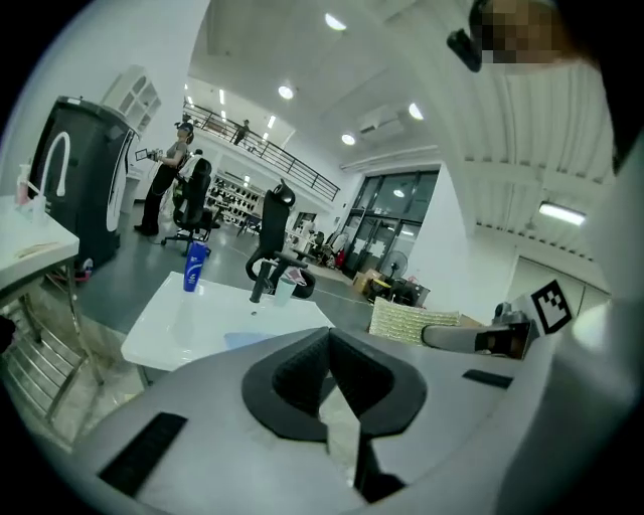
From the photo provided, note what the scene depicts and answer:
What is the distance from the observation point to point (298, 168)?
5477 mm

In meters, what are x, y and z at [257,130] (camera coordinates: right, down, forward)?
(-2.452, -4.498, 4.266)

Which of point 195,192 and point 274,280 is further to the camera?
point 195,192

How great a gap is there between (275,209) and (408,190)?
4803mm

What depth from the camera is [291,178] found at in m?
5.388

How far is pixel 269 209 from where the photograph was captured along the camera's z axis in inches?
42.33

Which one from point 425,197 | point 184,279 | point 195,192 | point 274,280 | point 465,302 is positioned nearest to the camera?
point 184,279

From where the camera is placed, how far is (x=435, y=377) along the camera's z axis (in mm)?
44

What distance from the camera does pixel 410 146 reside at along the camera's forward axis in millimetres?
3822

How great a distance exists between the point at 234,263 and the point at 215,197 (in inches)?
147.08

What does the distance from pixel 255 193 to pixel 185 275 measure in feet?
17.594

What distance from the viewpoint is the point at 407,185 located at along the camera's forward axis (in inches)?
176.40

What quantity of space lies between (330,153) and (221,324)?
23.618ft

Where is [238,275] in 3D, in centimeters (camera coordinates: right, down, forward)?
(-114.5, 25.7, 184.9)

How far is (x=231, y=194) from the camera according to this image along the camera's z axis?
446.8cm

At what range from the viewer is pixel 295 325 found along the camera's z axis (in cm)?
60.6

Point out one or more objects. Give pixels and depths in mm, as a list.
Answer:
- scrubber [408, 321]: 178 mm

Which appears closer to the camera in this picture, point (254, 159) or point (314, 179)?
point (254, 159)
